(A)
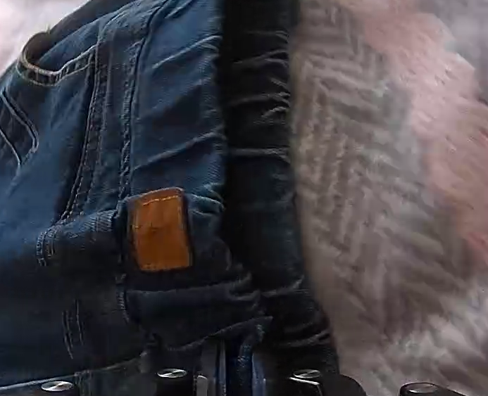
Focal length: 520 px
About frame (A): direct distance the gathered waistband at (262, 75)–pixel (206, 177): 1.7 inches
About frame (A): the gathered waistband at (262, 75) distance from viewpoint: 7.2 inches
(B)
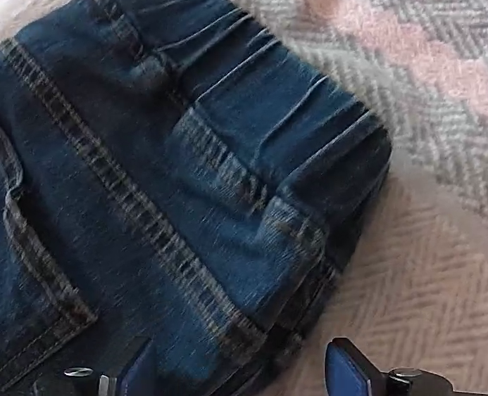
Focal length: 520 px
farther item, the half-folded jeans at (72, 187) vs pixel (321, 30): pixel (321, 30)
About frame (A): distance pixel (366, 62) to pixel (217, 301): 3.6 inches
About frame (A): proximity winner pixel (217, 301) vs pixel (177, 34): pixel (217, 301)
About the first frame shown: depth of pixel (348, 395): 3.3 inches
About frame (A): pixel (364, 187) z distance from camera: 6.0 inches
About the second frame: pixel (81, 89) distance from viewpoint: 8.4 inches
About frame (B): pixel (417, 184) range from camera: 7.8 inches
